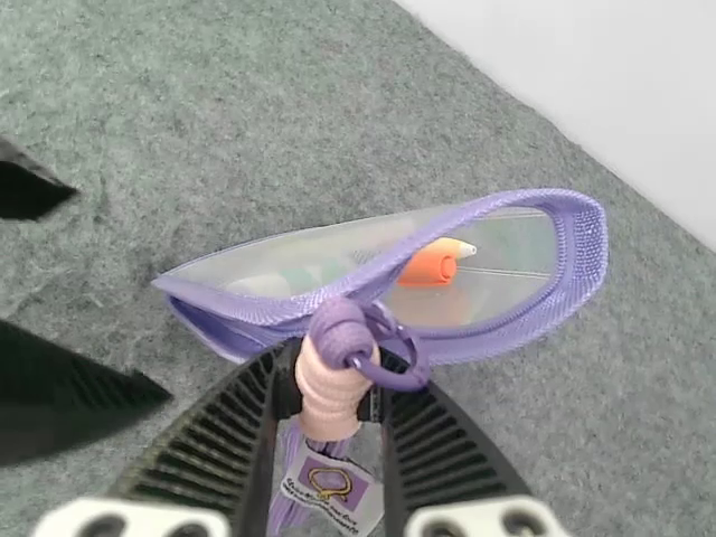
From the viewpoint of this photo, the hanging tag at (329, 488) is 13.9 centimeters away.
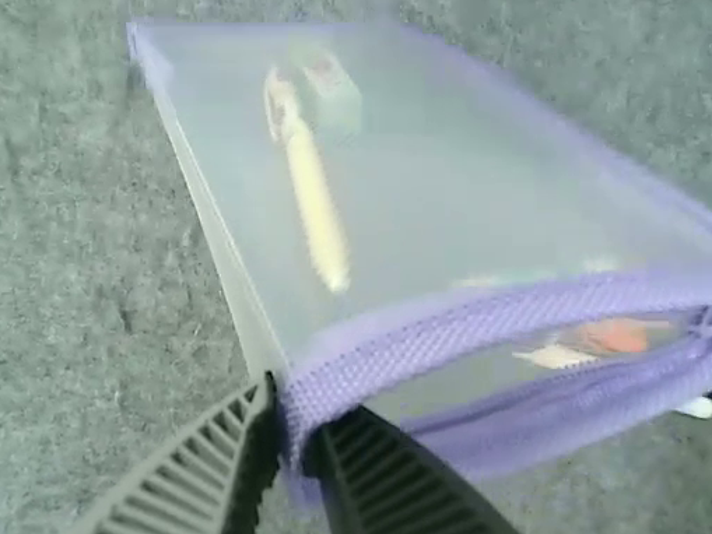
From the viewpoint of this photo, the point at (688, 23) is 27.6 centimeters away.
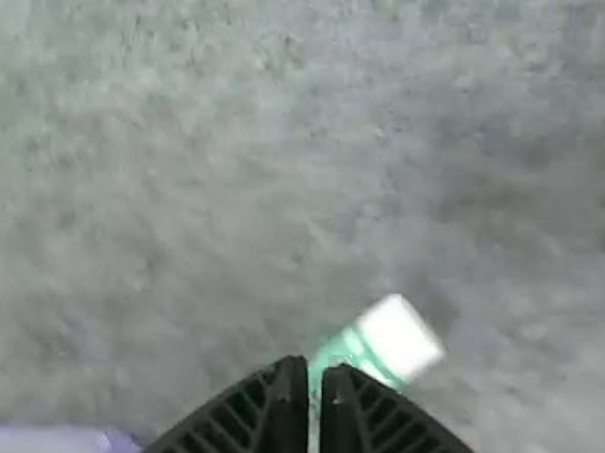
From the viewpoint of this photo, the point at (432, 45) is 19.9 centimeters away.
